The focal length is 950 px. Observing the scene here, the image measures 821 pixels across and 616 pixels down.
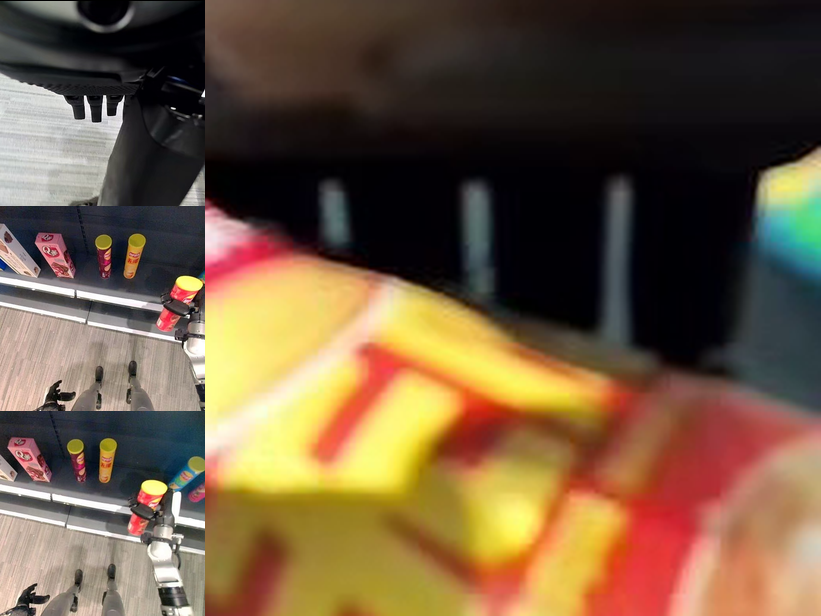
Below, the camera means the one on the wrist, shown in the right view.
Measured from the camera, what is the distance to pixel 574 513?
77 mm

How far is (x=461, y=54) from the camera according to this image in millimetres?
63

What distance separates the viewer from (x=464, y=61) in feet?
0.21

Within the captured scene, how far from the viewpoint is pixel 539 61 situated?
63 mm

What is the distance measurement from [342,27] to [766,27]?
0.03 m

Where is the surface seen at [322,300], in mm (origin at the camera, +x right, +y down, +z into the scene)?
(-19, -1, 93)

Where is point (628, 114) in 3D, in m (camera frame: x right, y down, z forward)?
(0.008, -0.014, 0.070)

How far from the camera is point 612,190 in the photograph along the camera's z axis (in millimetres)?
98

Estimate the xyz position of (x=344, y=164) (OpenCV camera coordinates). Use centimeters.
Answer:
(-1.6, -1.4, 9.2)

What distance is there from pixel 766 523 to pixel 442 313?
37 millimetres

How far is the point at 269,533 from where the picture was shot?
80 mm

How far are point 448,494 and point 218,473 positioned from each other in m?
0.02

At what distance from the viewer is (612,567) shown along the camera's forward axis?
75 mm

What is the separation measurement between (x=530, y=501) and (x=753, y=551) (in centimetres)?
1.8

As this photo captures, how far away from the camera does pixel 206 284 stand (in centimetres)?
9.4

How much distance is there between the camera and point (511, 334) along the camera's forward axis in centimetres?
9.2
